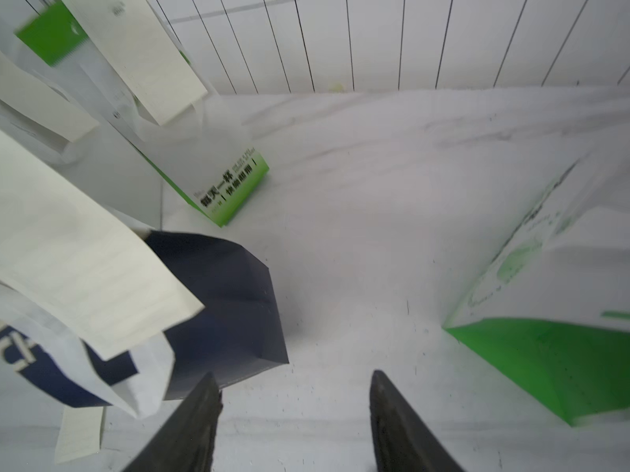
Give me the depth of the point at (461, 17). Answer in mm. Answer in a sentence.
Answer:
I'd say 360 mm.
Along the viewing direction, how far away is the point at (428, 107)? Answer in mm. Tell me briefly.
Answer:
Roughly 413 mm from the viewpoint.
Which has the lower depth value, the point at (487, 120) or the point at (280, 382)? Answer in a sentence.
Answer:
The point at (280, 382) is closer to the camera.
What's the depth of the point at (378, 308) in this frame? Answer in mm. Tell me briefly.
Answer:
About 302 mm from the camera.
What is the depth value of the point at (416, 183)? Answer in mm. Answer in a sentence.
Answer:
It's 361 mm away.
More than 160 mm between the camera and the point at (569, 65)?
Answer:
yes
